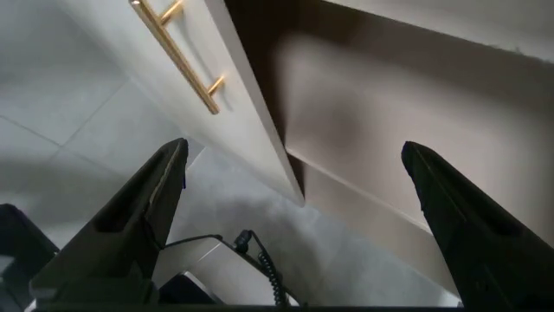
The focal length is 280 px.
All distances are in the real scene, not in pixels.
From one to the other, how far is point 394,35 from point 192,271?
57.9cm

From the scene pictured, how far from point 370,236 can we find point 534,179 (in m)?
0.32

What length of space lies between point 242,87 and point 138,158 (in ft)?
1.83

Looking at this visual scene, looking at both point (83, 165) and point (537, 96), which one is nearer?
point (537, 96)

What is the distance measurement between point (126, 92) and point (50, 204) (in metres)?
0.31

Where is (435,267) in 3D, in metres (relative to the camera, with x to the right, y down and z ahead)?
(0.309, 0.217, 0.550)

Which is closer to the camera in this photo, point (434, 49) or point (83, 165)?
point (434, 49)

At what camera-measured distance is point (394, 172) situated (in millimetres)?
390

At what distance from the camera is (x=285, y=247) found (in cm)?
78.4

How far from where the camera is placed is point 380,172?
0.40 meters

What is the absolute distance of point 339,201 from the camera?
0.64 meters

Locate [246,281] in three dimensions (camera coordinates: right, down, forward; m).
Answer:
(-0.057, 0.242, 0.548)

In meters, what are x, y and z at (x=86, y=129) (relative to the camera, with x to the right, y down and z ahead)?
(-0.420, -0.057, 0.629)

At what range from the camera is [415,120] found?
40.4cm

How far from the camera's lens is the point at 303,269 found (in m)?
0.75

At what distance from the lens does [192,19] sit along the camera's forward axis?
0.28 m

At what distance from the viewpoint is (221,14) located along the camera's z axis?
26.5 cm

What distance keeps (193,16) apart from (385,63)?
31.3 cm

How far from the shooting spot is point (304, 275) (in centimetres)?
74.6

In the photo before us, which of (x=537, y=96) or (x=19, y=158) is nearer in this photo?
(x=537, y=96)

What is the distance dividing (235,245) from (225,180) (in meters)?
0.32
